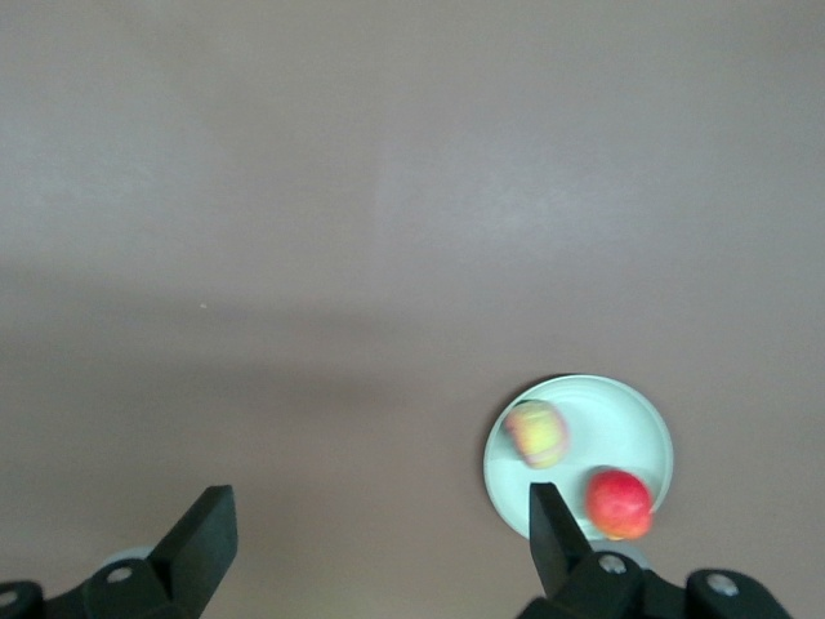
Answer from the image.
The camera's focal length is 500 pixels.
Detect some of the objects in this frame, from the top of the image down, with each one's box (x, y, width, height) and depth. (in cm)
- light green plate: [483, 374, 190, 166], 61.7 cm
- yellow red apple: [504, 400, 66, 68], 55.9 cm
- red apple: [585, 469, 67, 70], 56.2 cm

